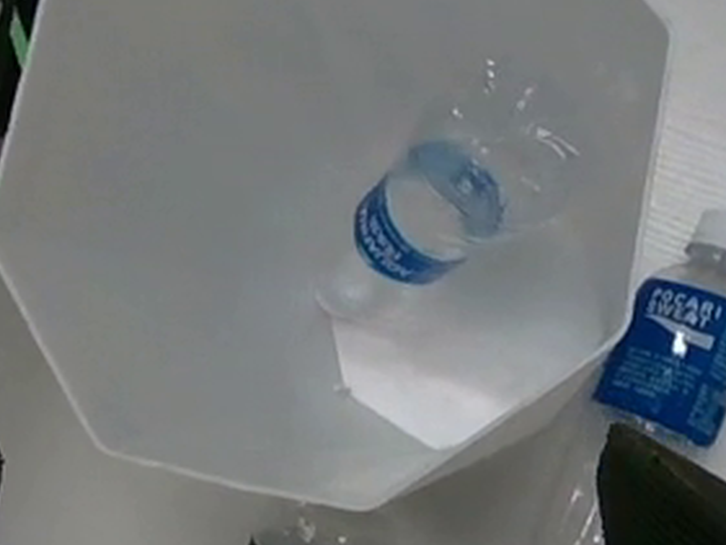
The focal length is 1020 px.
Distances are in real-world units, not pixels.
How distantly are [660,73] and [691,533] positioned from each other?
199 mm

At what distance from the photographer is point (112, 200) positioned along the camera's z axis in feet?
1.245

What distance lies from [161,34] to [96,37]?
2.8 cm

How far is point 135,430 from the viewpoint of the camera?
12.66 inches

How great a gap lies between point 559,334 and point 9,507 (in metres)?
0.358

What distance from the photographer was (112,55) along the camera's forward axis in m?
0.368

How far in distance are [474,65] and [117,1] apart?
0.132 meters

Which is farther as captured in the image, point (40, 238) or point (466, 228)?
point (466, 228)

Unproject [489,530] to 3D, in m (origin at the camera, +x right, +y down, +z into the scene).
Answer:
(0.069, 0.141, 0.546)

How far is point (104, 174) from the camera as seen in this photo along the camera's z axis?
0.376 metres

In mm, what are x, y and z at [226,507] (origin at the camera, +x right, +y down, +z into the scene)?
(-81, 139, 589)

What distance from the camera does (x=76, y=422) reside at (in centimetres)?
62.8

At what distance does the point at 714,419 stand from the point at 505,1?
0.243 meters

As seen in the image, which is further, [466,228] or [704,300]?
[704,300]

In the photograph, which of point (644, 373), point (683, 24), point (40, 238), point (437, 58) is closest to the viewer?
point (40, 238)

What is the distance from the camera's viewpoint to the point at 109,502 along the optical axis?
23.99 inches

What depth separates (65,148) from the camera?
358 mm

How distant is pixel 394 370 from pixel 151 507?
17.1 cm

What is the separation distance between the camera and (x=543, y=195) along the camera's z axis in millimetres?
385

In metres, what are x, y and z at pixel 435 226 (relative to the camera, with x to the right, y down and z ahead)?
(0.028, -0.018, 0.400)

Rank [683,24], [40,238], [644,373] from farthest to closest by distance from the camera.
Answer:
[683,24], [644,373], [40,238]

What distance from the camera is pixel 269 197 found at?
47.1cm
